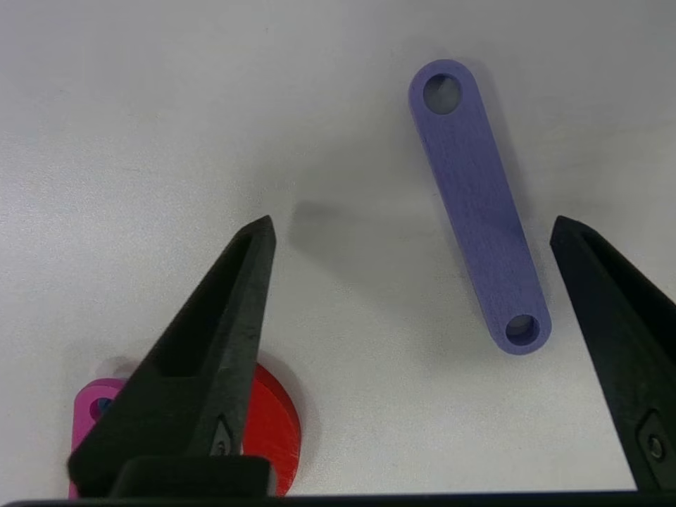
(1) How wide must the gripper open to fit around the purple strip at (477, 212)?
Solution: I'd estimate 0.018 meters.
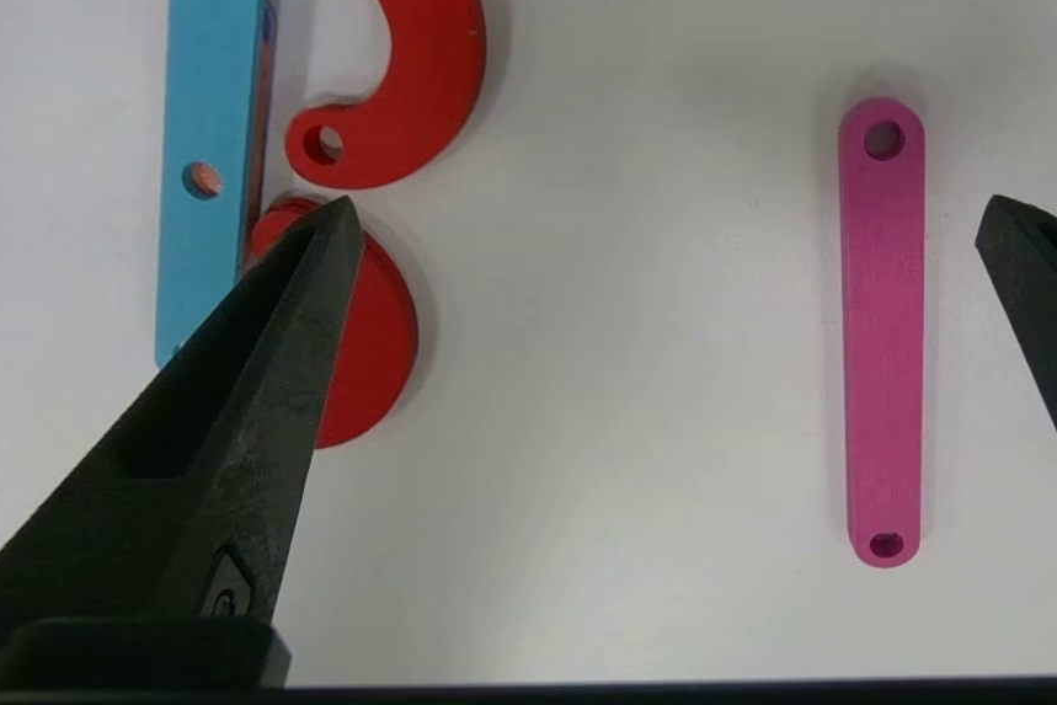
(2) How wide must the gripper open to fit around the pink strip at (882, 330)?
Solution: I'd estimate 0.020 meters.
